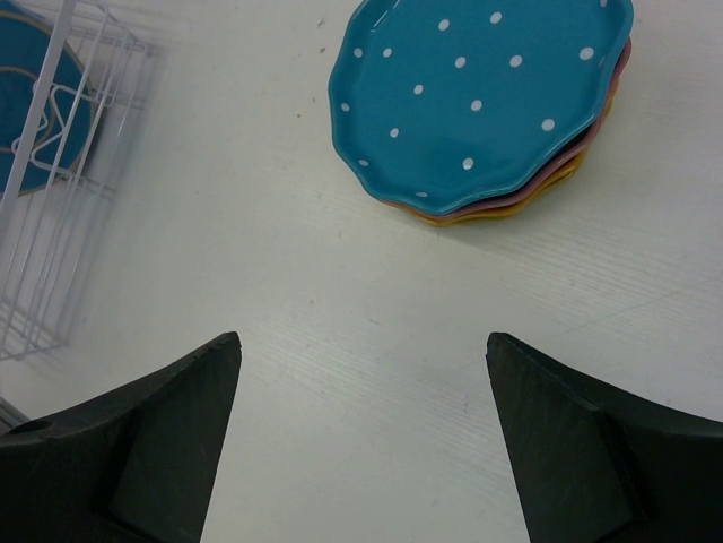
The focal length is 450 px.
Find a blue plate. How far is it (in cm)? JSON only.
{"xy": [458, 95], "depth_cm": 27.8}
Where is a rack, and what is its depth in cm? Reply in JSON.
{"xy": [51, 226], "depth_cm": 54.5}
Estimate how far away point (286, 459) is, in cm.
38.7
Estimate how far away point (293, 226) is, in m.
0.404
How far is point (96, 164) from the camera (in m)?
0.522
